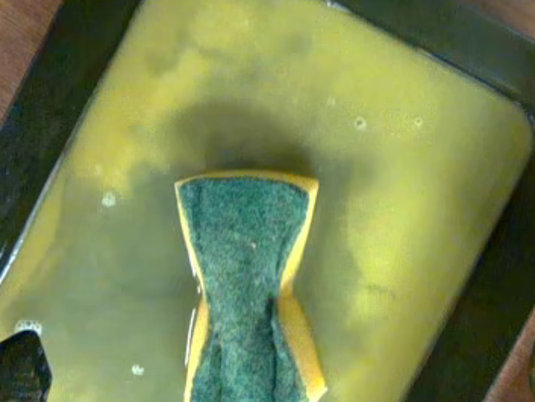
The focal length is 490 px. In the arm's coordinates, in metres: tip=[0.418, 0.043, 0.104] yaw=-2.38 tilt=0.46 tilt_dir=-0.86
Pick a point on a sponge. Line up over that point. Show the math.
Sponge: pixel (255, 378)
Spot straight below the gripper: (283, 272)
Error right in the picture ≈ -0.010 m
Error up in the picture ≈ -0.038 m
Picture right, in the arm's axes = (cos(yaw), sin(yaw)) = (cos(-2.38), sin(-2.38)) = (-0.724, -0.690)
Picture up, in the arm's axes = (-sin(yaw), cos(yaw)) = (0.690, -0.724)
Move = error right * picture right + error up * picture up = -0.010 * (-0.724, -0.690) + (-0.038) * (0.690, -0.724) = (-0.019, 0.034) m
New position = tip + move = (0.418, 0.043) + (-0.019, 0.034) = (0.399, 0.077) m
Length of the move = sqrt((-0.019)^2 + 0.034^2) = 0.039 m
Lined up before moving (within 0.02 m)? 0.039 >= 0.02, so no
